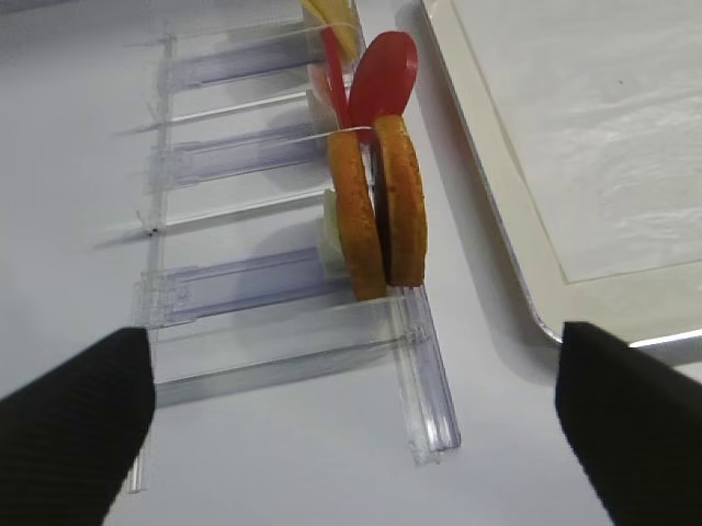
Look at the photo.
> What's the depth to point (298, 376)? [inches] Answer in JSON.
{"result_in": 12.6}
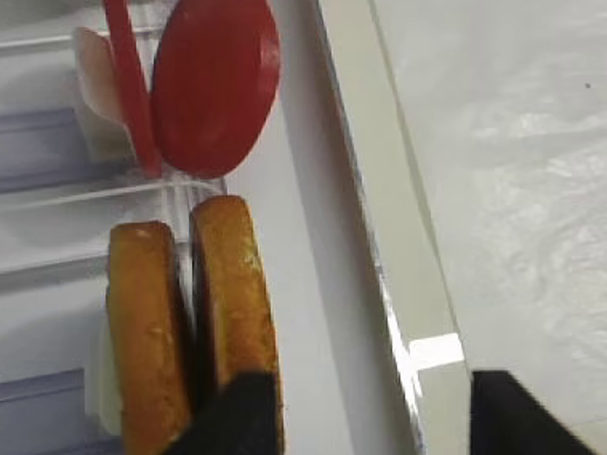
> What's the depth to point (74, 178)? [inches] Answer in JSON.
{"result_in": 13.7}
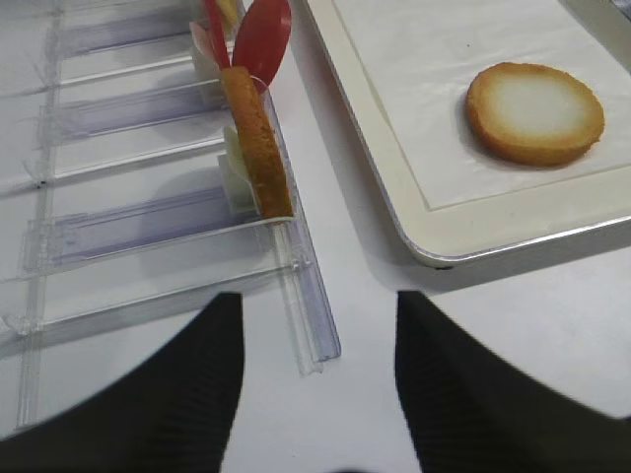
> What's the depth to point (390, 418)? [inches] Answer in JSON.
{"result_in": 10.3}
